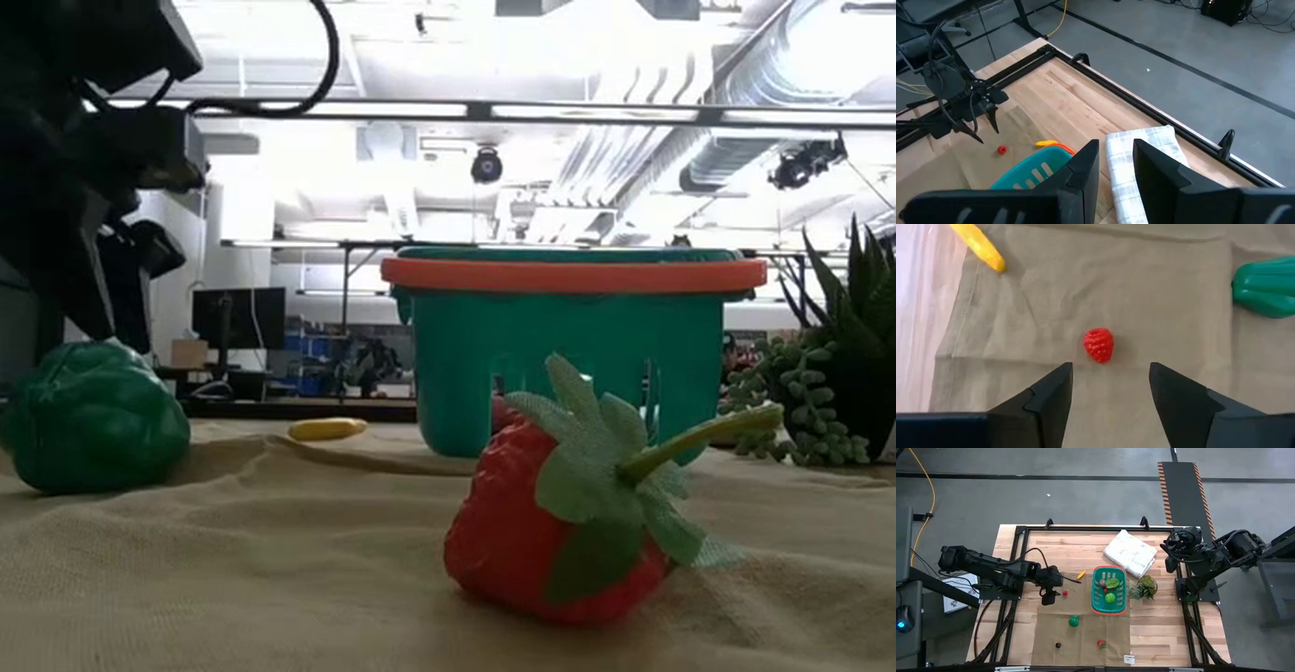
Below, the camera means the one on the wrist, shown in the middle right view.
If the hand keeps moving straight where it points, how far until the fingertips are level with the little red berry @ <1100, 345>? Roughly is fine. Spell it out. Four centimetres.
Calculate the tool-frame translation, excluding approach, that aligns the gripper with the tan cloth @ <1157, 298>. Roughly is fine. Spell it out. Right: four centimetres and up: three centimetres.
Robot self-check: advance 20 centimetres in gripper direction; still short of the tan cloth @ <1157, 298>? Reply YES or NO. NO.
